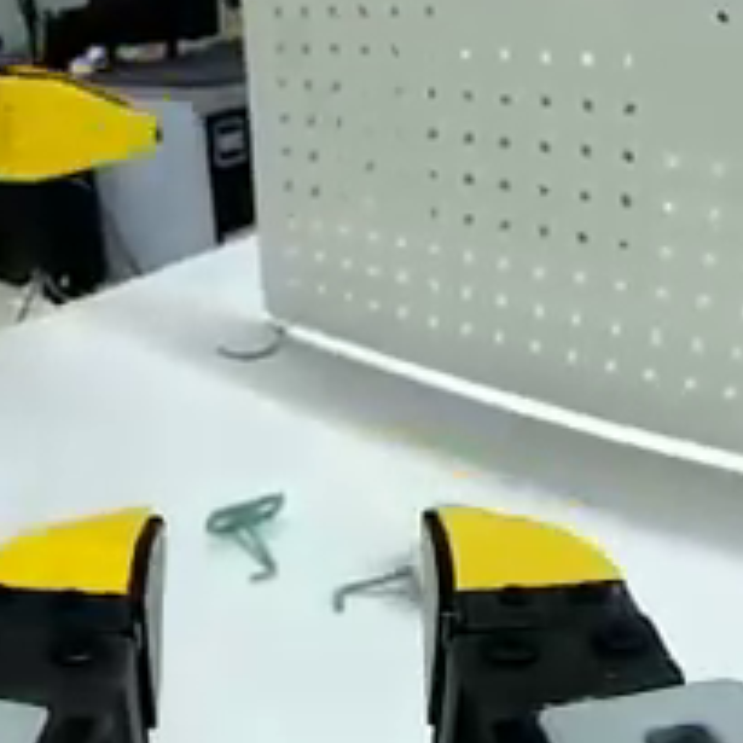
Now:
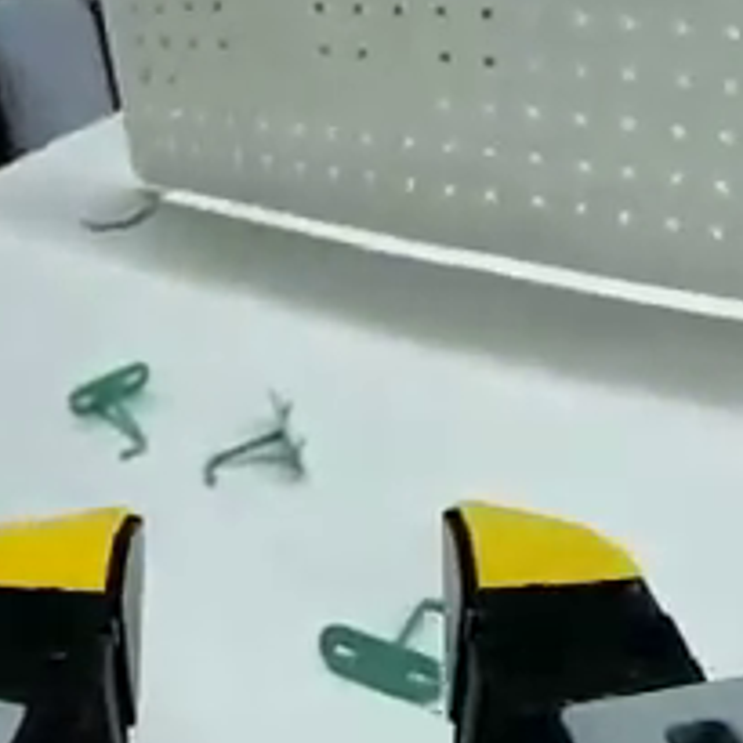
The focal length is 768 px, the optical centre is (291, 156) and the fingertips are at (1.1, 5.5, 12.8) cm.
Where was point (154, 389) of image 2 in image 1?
[285, 517]
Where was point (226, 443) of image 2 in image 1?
[356, 576]
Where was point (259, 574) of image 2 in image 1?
[380, 694]
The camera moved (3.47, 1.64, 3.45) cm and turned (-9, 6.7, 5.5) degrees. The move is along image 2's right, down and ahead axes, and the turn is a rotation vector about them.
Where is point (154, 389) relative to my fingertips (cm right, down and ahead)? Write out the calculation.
Same point in image 1: (285, 517)
Lens distortion: too large to triangulate
Depth by eye ≈ 37.6 cm
Right of the camera ≈ -7.0 cm
Down from the camera ≈ 12.0 cm
Offset = (right, down, depth) - fingertips = (-7.0, 12.0, 37.6) - (1.1, 5.5, 12.8) = (-8.1, 6.5, 24.8) cm
Between the fingers? no
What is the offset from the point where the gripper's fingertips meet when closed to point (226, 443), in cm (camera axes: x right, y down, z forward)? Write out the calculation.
Same point in image 1: (356, 576)
Lens distortion: too large to triangulate
Depth by eye ≈ 33.1 cm
Right of the camera ≈ -2.9 cm
Down from the camera ≈ 13.1 cm
Offset = (right, down, depth) - fingertips = (-2.9, 13.1, 33.1) - (1.1, 5.5, 12.8) = (-4.0, 7.6, 20.3) cm
Between the fingers? no
